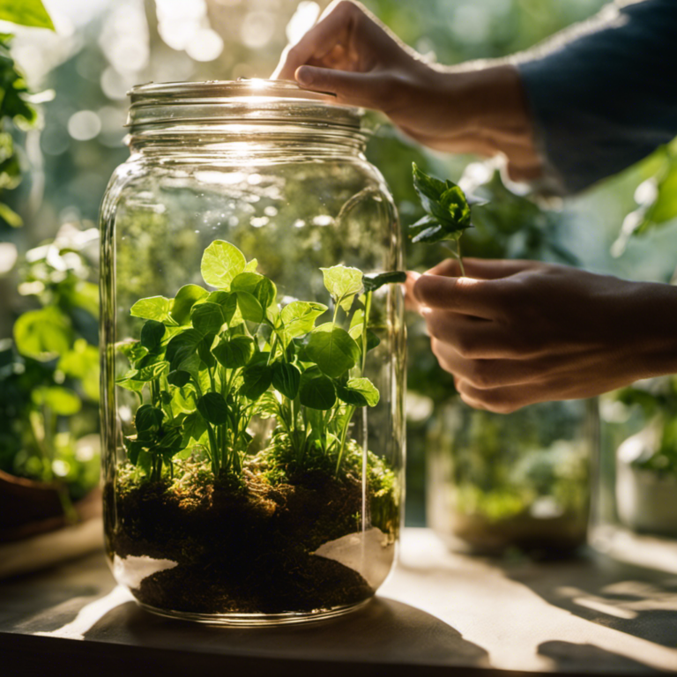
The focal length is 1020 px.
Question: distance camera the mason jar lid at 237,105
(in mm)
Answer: 479 millimeters

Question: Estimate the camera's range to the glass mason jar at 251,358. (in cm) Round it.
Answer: 44 centimeters

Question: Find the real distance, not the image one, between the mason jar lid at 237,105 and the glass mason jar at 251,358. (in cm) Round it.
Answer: 12 centimeters

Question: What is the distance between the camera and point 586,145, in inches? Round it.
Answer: 25 inches

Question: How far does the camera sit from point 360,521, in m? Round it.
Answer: 0.47 meters

